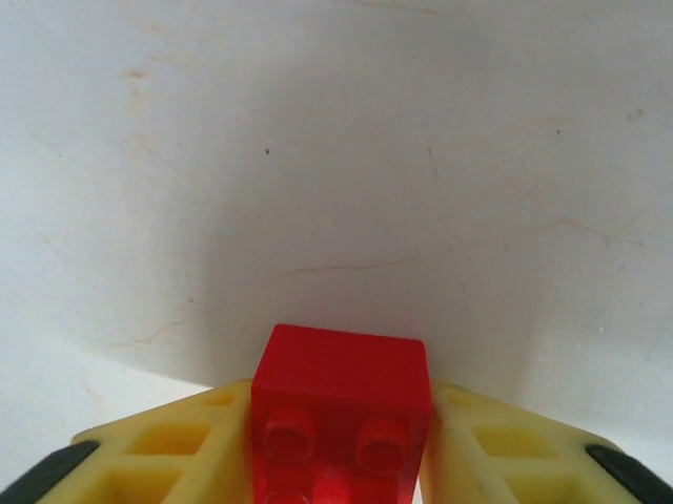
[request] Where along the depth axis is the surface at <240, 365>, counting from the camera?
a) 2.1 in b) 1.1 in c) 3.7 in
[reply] c
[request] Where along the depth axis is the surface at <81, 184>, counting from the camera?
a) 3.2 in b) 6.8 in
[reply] a
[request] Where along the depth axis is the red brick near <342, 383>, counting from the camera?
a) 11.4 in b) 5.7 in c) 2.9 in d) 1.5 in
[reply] c
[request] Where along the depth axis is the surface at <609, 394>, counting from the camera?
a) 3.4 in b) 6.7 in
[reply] a
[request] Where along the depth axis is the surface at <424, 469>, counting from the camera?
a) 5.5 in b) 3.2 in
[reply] b
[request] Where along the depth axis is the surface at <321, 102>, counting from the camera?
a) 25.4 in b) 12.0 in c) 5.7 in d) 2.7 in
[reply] d
